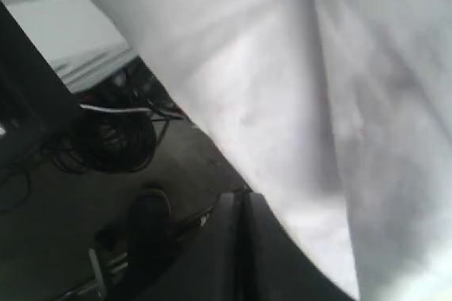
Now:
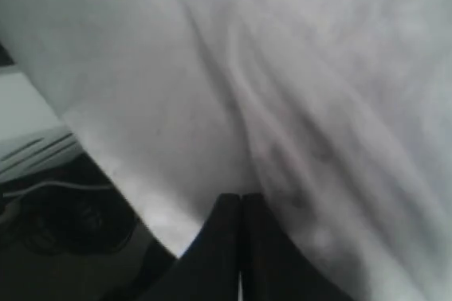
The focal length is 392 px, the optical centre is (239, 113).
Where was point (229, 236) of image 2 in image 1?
on the gripper
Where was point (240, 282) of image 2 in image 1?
on the gripper
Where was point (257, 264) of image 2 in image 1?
on the gripper
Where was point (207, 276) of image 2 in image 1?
on the gripper
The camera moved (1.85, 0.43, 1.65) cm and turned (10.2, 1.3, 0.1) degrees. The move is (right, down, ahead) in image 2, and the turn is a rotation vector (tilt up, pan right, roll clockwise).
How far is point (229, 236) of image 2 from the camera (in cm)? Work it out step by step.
Same point in image 1: it moves with the camera, so can't triangulate
Depth ≈ 8.9 cm
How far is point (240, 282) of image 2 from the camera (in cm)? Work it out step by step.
Same point in image 1: it moves with the camera, so can't triangulate
Depth ≈ 10.5 cm
